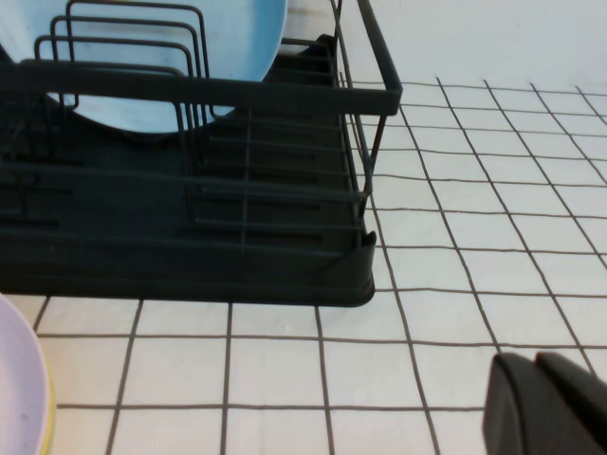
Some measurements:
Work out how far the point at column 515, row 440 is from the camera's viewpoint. Roughly 93 millimetres from the viewpoint.
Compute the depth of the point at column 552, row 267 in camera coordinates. Roughly 411 millimetres.
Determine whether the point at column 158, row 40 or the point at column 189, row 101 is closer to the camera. The closer one is the point at column 189, row 101.
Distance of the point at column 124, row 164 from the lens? The depth is 413 millimetres.
